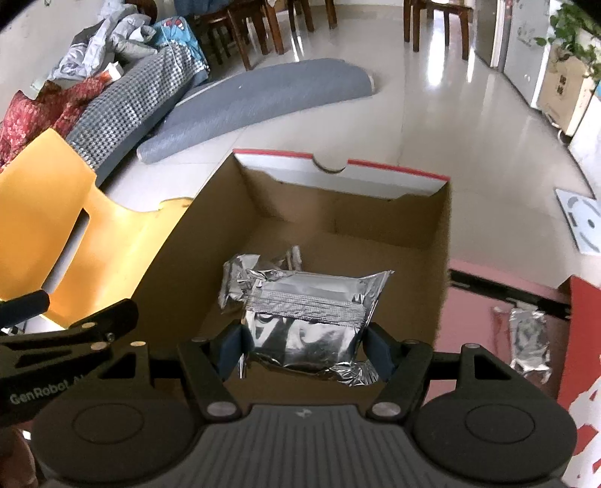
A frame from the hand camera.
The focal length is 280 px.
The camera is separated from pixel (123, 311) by 132 mm.
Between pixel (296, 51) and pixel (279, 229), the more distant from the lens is pixel (296, 51).
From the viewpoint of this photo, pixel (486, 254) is 584 mm away.
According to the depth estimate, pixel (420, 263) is 307 mm from the camera.
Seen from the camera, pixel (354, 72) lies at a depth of 965 mm.
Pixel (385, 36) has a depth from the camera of 1603 mm.
